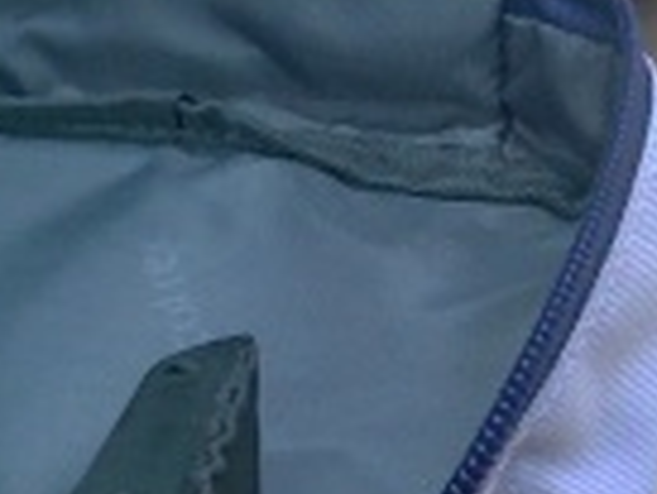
[request] Quick one: depth of point [366, 170]?
[reply] Around 19.2 centimetres.
[request] Distance of point [501, 165] from the lens?
[reply] Around 18.5 centimetres.
[request] Depth estimate for point [477, 155], please.
[reply] Around 18.8 centimetres.
[request] Tell me whether point [510, 64] is closer to the camera than point [635, 227].
[reply] No.
[request] How far is point [208, 83] from where the picture was taken?
[reply] Around 21.2 centimetres.
[request] What's the straight distance from point [366, 170] over to point [477, 155]?
[reply] Around 2.0 centimetres.
[request] How far is point [501, 165] located from point [510, 64]?
[reply] Around 1.7 centimetres.
